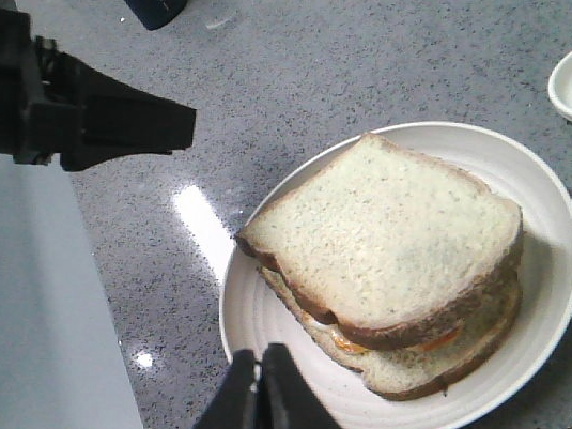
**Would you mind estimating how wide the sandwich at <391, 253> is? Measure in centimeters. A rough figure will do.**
12 cm

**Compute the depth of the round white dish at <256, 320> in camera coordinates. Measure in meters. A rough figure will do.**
0.33 m

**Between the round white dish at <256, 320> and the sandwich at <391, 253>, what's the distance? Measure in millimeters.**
108 mm

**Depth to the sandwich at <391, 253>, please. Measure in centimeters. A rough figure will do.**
26 cm

